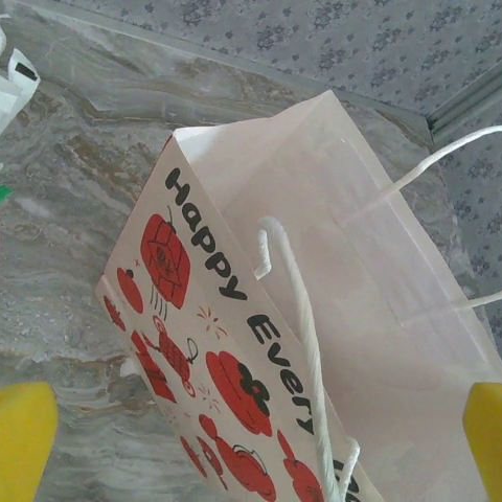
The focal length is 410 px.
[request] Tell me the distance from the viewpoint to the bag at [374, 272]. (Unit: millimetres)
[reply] 265
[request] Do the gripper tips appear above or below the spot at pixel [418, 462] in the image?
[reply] above
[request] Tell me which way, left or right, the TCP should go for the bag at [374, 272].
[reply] right
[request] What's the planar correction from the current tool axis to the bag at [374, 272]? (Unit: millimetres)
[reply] 75 to the right, then 54 down
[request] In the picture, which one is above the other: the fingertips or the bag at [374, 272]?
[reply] the bag at [374, 272]
